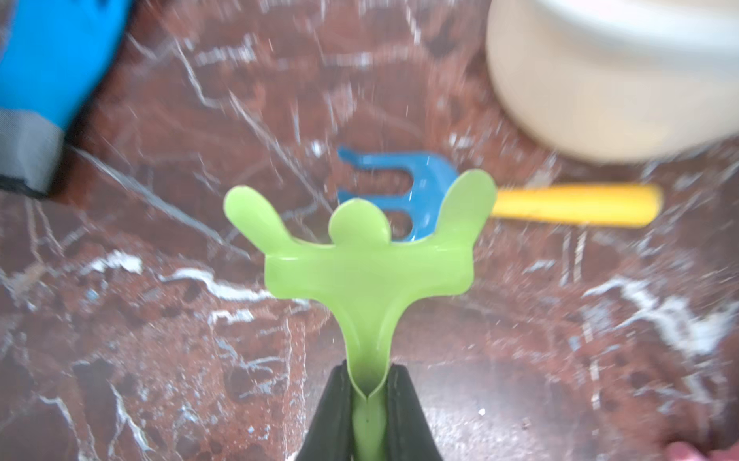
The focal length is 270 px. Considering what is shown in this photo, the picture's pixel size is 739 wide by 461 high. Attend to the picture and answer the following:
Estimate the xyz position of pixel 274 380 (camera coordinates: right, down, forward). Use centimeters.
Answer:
(-7.1, 10.5, 19.9)

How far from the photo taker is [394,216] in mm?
205

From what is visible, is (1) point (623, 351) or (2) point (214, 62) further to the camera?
(2) point (214, 62)

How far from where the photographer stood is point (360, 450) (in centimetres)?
7.7

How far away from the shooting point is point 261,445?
0.195 metres

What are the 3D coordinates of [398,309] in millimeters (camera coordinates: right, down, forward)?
(10, 25, 88)

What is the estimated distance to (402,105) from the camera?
21.6 cm

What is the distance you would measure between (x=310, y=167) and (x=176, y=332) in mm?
162

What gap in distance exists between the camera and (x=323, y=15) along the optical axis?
0.232m

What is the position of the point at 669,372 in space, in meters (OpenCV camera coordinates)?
(0.200, 0.089, 0.177)

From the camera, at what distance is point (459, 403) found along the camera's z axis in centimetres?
18.6

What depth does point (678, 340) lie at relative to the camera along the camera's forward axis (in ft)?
0.587

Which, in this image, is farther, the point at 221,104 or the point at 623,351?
the point at 221,104

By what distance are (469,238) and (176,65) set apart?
29.3 centimetres

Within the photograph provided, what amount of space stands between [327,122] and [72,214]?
23.5 cm

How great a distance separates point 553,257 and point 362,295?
172 millimetres

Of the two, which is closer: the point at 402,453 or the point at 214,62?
the point at 402,453

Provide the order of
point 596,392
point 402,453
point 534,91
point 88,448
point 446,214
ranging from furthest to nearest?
point 88,448 > point 596,392 > point 534,91 > point 446,214 > point 402,453

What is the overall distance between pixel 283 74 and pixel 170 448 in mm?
291

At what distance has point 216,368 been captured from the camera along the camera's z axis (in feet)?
0.670

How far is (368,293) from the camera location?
3.41 inches

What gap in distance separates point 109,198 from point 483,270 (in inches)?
12.39

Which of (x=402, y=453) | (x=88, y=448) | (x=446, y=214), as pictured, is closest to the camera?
(x=402, y=453)
